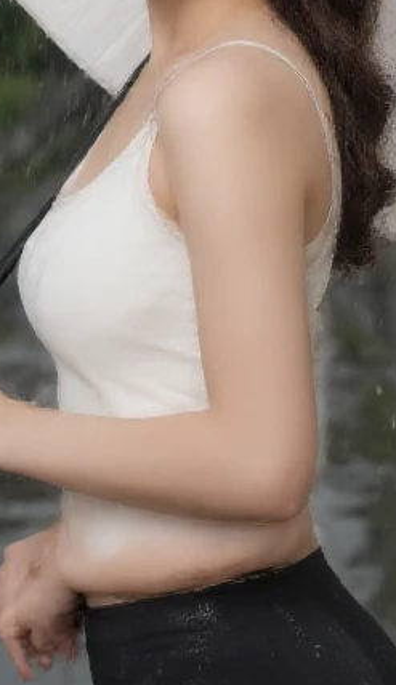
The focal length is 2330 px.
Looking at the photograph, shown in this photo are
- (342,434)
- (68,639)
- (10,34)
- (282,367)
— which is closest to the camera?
(282,367)

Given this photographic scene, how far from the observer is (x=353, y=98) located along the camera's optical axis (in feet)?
8.01

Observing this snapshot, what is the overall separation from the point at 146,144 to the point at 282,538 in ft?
1.35

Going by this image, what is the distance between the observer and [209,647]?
2288 mm

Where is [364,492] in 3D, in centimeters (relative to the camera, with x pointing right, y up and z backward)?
(61, -55, -857)

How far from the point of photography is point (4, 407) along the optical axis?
7.51 ft

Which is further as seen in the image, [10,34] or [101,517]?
[10,34]

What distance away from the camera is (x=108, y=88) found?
2.99m

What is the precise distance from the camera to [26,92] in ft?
98.9

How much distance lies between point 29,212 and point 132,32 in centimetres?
1552

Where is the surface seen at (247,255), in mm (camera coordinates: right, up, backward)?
(46, 80, -2130)

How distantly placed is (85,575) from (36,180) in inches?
793

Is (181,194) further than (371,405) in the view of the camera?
No

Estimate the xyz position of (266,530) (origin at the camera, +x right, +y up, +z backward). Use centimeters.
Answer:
(7, -18, -230)

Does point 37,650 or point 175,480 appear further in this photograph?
point 37,650

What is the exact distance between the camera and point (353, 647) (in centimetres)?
236

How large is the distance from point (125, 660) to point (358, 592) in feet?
15.8

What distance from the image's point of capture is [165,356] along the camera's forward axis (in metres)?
2.26

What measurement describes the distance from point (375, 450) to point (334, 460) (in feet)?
0.80

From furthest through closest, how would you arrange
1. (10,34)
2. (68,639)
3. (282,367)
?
(10,34) > (68,639) > (282,367)

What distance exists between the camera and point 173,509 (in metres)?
2.23

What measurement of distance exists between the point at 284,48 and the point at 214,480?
0.45 meters

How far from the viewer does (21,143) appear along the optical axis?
2430cm
